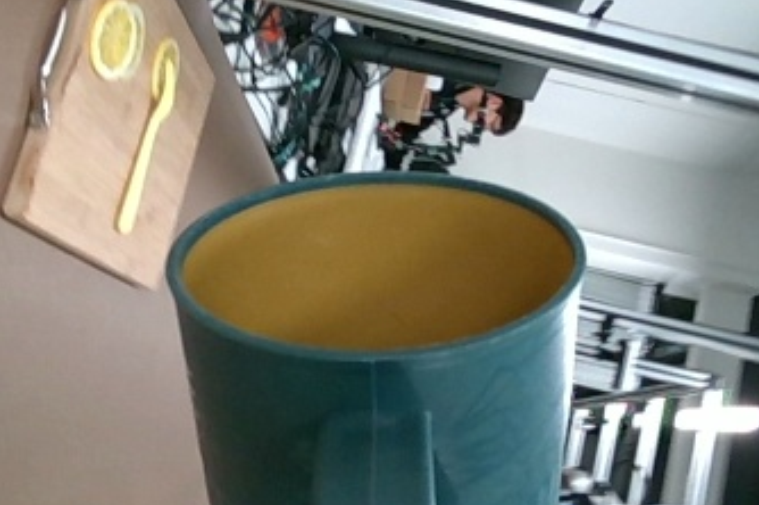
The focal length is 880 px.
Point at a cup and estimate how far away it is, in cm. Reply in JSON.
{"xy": [387, 360], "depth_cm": 14.2}
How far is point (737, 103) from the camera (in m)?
0.756
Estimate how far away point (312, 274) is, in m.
0.204
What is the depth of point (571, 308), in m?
0.165
